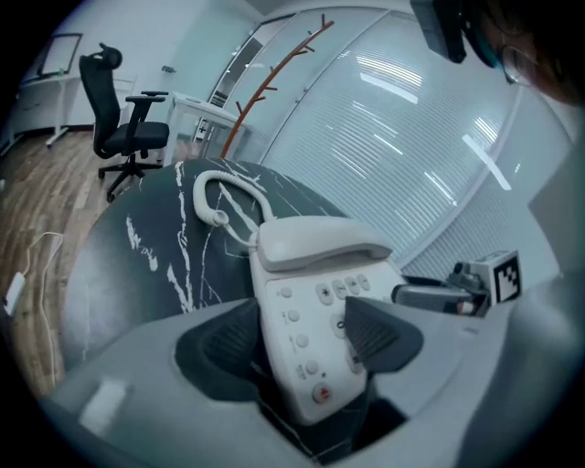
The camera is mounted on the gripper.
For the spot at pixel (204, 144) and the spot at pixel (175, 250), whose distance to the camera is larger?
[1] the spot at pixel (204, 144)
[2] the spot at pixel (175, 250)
[1] the spot at pixel (204, 144)
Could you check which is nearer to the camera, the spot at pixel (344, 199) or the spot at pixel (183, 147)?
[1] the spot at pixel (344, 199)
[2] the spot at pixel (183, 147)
[1] the spot at pixel (344, 199)
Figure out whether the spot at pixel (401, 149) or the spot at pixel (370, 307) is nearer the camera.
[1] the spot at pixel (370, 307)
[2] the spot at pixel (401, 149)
[1] the spot at pixel (370, 307)
